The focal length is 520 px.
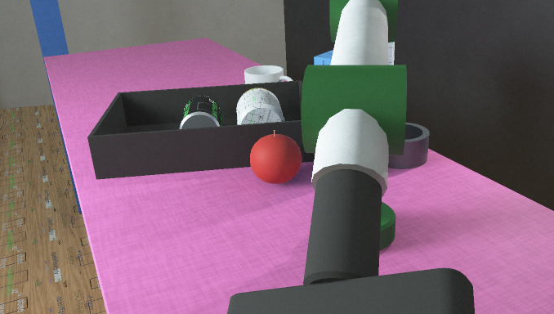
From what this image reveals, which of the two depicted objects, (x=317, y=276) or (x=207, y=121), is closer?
(x=317, y=276)

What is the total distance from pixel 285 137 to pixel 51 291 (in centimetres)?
155.8

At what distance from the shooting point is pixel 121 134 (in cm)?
85.4

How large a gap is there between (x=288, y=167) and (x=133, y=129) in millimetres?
438

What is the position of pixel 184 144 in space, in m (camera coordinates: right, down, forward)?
(-0.153, -0.021, 0.868)

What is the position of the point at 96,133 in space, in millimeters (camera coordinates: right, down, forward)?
(-299, -38, 876)

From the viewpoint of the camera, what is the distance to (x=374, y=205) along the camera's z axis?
0.33 metres

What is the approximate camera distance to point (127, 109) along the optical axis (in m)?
1.10

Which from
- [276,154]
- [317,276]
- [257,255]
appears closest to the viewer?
[317,276]

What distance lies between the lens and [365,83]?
14.59 inches

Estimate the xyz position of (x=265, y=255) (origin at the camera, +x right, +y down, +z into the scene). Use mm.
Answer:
(-13, 122, 646)

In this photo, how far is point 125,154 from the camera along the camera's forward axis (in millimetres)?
866

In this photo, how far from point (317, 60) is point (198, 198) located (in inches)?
10.85

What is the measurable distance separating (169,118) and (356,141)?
813 millimetres

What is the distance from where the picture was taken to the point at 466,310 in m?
0.26

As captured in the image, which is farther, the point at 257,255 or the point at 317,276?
the point at 257,255

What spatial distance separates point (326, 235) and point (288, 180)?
19.50 inches

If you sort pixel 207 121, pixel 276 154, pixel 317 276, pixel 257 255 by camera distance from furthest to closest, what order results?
pixel 207 121
pixel 276 154
pixel 257 255
pixel 317 276

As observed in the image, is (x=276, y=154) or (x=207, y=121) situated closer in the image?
(x=276, y=154)

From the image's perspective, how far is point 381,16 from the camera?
1.739ft

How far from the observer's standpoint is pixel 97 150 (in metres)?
0.86

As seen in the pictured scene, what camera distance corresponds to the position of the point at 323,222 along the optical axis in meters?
0.33

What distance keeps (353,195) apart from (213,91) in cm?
80.4
